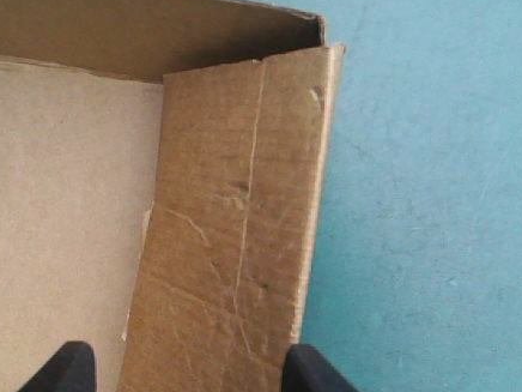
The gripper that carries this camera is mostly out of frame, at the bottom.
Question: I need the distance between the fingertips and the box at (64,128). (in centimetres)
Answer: I estimate 20 cm.

